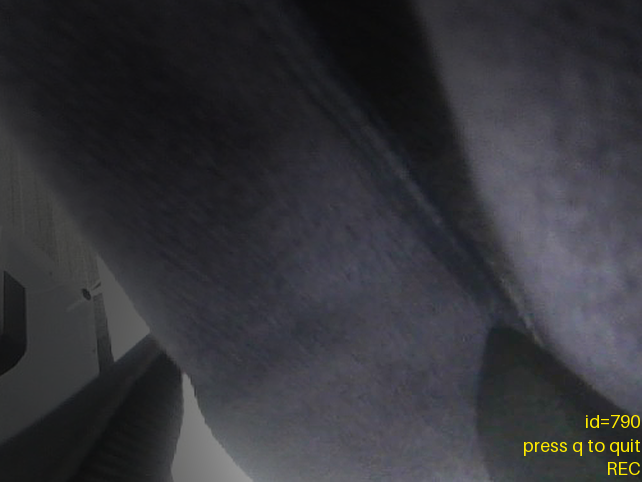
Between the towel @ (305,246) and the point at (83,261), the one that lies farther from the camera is the point at (83,261).
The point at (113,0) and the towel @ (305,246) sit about 0.046 m from each other.
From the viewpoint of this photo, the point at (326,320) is 0.112 m away.
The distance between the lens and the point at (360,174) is 0.100 m.
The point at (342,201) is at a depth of 0.101 m.
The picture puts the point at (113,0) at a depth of 0.084 m.
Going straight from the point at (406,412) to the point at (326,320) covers 0.026 m.
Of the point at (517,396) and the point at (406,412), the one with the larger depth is the point at (406,412).
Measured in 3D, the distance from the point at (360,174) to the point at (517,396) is 0.043 m.
